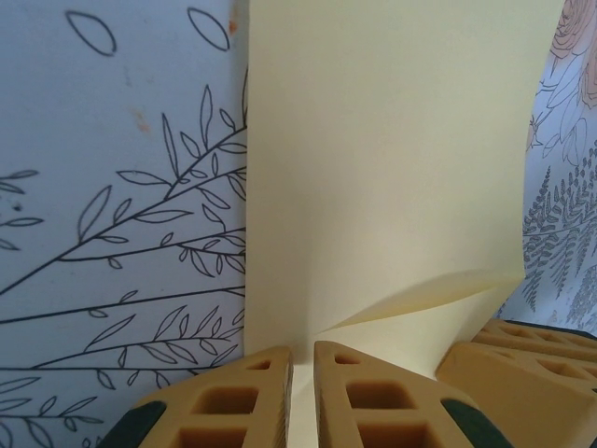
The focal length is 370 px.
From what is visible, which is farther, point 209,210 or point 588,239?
point 588,239

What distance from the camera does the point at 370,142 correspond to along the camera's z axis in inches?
3.14

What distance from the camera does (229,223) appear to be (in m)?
0.069

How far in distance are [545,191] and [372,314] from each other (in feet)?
0.322

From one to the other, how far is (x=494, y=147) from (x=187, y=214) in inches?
3.63

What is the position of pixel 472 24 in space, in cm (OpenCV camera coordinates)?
(4.2, -4.7, 8.5)

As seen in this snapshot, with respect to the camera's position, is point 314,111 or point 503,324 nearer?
point 314,111

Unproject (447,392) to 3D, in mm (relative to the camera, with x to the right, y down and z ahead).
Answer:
(27, 30, 65)

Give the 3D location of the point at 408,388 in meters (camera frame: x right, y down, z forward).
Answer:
(0.021, 0.030, 0.067)

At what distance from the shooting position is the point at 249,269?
75 millimetres

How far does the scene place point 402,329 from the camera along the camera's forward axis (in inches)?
4.25

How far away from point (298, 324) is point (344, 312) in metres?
0.014

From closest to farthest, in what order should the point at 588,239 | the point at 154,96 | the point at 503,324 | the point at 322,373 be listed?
1. the point at 154,96
2. the point at 322,373
3. the point at 503,324
4. the point at 588,239

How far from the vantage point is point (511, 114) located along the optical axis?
4.24 inches

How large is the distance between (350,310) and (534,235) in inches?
4.33

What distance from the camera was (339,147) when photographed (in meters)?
0.076

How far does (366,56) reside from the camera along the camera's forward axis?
0.071 m

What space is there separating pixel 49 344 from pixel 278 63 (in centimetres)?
5.9

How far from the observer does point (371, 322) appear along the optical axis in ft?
0.332

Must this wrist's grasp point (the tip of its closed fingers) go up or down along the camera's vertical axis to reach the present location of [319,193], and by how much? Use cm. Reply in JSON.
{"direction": "up", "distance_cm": 4.1}

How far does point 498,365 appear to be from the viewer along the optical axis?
104mm

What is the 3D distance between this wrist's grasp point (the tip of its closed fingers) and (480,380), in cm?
5.5

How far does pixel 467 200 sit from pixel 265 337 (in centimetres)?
7.1

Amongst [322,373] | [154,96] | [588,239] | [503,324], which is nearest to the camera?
[154,96]

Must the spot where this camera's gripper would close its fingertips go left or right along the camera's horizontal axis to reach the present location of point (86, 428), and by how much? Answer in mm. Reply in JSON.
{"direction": "left", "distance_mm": 41}

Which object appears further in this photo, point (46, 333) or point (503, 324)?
point (503, 324)

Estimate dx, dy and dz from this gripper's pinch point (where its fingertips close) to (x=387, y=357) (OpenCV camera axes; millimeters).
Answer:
(26, 5, 16)
